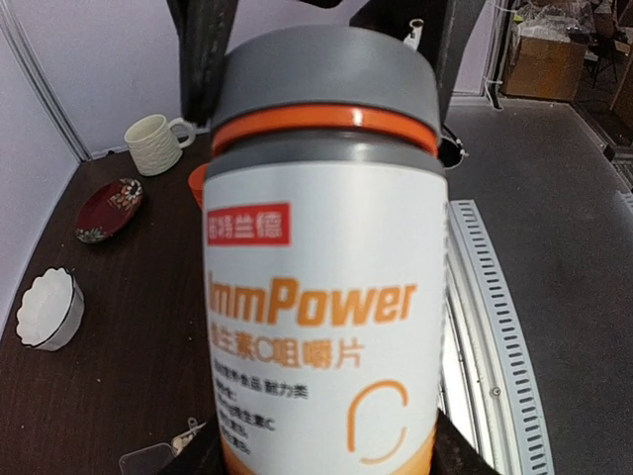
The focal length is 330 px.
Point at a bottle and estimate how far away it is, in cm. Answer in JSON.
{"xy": [326, 192], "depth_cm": 4.7}
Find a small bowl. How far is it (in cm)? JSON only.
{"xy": [51, 311], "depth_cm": 40.9}
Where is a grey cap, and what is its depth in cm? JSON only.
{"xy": [315, 63], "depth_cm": 4.8}
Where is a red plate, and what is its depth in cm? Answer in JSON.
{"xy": [109, 210], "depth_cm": 53.4}
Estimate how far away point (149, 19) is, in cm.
48.2
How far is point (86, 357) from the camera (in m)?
0.37
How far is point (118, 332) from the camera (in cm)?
39.3
